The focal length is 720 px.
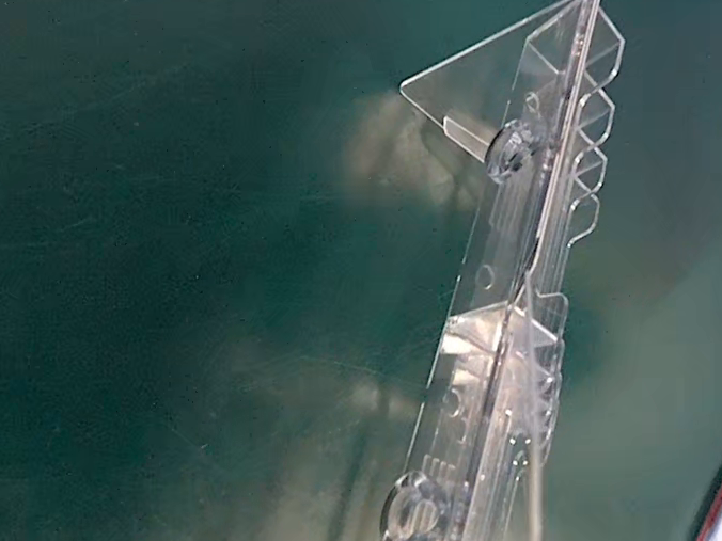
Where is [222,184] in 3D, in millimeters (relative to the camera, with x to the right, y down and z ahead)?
(-39, -26, 237)

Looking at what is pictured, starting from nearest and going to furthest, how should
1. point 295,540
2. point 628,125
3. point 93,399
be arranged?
point 93,399, point 295,540, point 628,125

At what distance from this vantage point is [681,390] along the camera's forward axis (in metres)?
0.361

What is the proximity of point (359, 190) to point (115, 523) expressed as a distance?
0.385 ft

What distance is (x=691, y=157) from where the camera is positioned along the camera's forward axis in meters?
0.383

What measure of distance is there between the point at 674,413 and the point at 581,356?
0.257 feet

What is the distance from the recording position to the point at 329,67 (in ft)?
0.850

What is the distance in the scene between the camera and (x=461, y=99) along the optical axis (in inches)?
11.40

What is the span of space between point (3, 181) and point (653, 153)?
293mm

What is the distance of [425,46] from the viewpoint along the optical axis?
28.3cm

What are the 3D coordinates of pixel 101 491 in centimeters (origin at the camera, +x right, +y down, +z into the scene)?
(-6.4, 5.3, 21.6)

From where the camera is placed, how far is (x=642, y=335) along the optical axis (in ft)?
1.136

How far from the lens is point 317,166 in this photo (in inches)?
10.05

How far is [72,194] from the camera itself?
0.707 ft

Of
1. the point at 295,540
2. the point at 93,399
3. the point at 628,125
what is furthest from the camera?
the point at 628,125

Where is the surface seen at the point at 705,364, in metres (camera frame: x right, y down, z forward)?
(0.194, 0.051, 0.376)

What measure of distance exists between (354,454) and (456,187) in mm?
102

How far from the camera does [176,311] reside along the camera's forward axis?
228 millimetres

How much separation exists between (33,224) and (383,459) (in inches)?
5.06

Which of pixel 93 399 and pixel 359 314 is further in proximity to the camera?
pixel 359 314

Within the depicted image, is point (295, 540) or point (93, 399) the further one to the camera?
point (295, 540)

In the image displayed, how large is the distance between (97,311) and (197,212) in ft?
0.121
